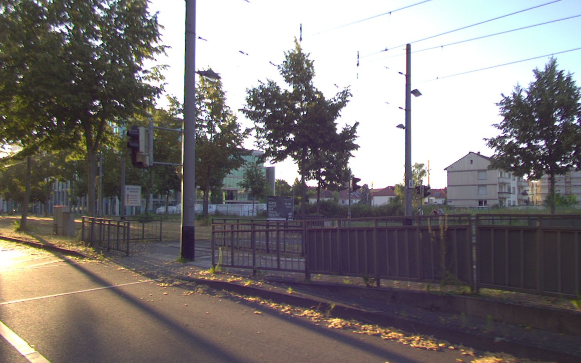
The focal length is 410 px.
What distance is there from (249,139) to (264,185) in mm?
14890

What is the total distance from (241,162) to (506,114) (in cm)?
1819

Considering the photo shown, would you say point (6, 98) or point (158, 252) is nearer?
point (158, 252)

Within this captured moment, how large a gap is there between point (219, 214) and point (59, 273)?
60271 millimetres

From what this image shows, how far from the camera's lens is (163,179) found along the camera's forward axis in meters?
62.4

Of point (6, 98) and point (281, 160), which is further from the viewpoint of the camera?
point (281, 160)

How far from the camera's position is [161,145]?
37.7 metres

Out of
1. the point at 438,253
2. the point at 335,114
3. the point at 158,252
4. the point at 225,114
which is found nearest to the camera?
the point at 438,253

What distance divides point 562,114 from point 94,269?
24816 mm

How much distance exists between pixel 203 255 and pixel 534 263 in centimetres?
956

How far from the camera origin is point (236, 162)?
1202 inches

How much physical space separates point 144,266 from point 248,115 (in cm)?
1428

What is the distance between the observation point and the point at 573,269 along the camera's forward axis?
4.03 m

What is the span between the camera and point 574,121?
24883mm

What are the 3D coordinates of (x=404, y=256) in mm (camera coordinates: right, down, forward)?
(1550, 982, 5491)

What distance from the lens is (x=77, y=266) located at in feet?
35.9

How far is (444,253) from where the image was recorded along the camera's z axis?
4.99 m

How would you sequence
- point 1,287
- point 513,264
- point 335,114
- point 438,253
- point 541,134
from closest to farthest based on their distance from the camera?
1. point 513,264
2. point 438,253
3. point 1,287
4. point 335,114
5. point 541,134

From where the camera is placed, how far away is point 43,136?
16.8 meters

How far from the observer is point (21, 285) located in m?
8.42

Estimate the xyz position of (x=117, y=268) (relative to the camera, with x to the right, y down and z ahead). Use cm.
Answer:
(-418, 206, 1046)

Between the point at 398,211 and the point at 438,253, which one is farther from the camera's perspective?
the point at 398,211

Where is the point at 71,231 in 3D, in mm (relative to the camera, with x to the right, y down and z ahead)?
(-9995, 2234, 19948)
